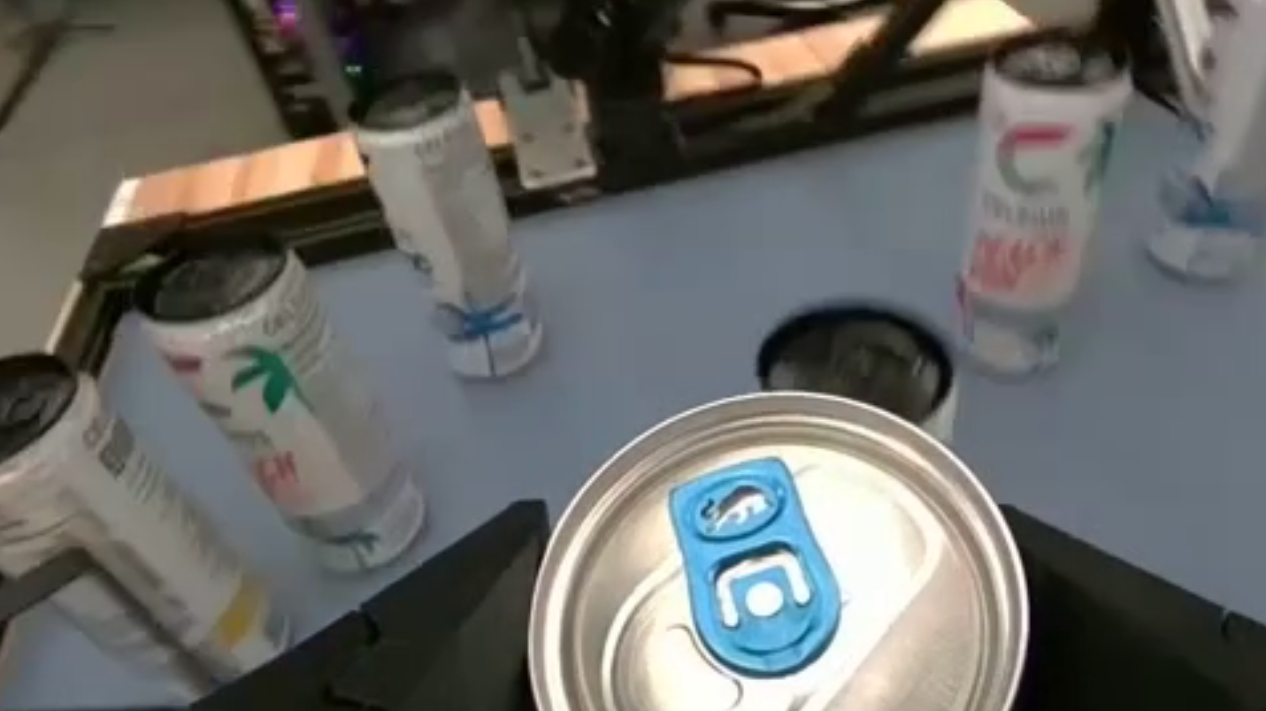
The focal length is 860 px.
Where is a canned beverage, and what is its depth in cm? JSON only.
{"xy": [778, 616], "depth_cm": 9.0}
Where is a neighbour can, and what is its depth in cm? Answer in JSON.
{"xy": [420, 136], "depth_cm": 38.0}
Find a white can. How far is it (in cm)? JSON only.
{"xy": [14, 457], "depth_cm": 26.0}
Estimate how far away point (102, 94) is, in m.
3.18
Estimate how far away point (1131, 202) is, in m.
0.54
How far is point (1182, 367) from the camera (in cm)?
44.1
